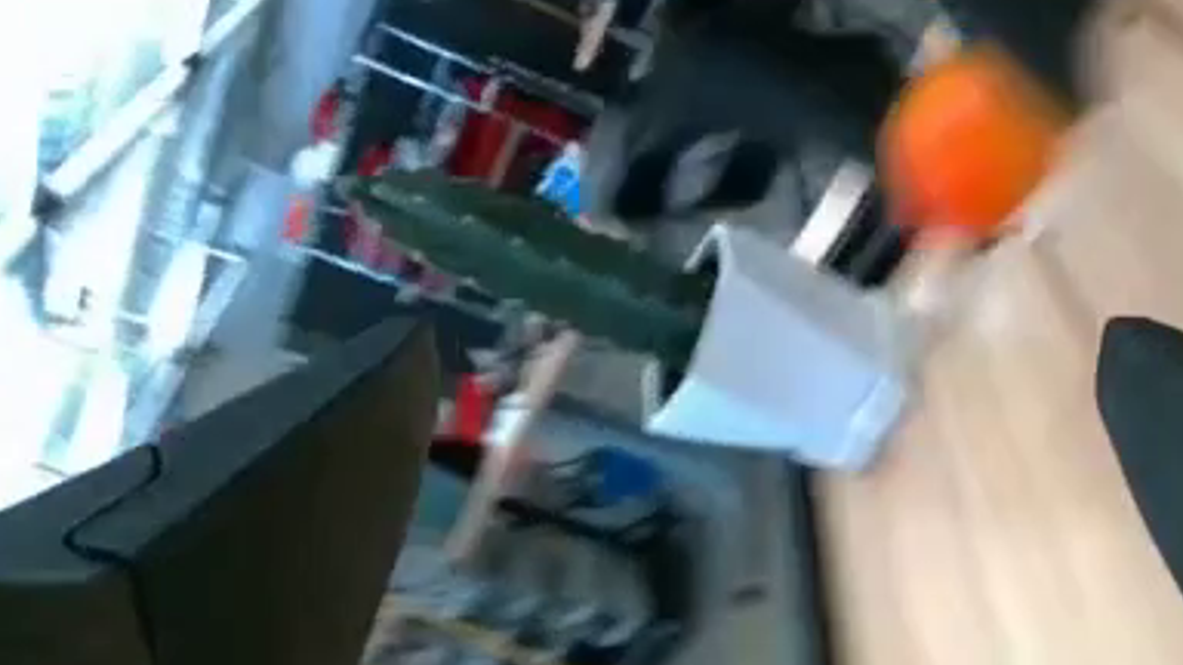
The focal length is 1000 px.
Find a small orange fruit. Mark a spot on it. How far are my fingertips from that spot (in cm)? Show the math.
Where the fingertips would meet: at (778, 371), depth ≈ 11.0 cm
Small orange fruit: at (975, 124), depth ≈ 16.7 cm
Ahead = object depth − fingertip depth = 16.7 − 11.0 = 5.7 cm
Right of the fingertips ≈ 3.8 cm
Down from the fingertips ≈ -3.1 cm
Straight-line distance = √(ahead² + right² + down²) = √(5.7² + 3.8² + (-3.1)²) = 7.5 cm
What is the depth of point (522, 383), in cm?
254.9
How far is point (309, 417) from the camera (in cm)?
8.0
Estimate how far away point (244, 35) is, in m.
4.99
